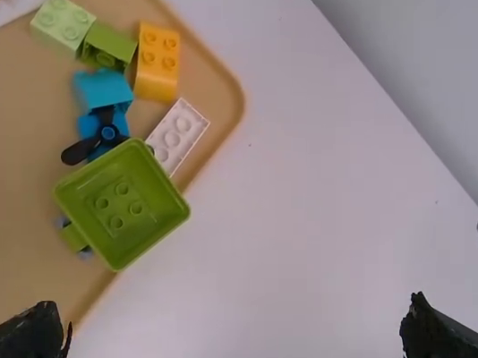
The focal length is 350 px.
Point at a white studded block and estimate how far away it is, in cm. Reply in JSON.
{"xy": [176, 138], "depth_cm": 27.8}
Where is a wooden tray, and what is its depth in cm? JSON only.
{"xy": [226, 72], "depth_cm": 30.8}
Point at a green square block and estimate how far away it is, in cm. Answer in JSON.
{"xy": [120, 207], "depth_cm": 23.8}
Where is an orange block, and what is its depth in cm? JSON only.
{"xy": [157, 63], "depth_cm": 26.8}
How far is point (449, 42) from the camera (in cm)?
35.2
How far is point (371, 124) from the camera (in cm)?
39.5
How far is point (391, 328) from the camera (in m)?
0.366
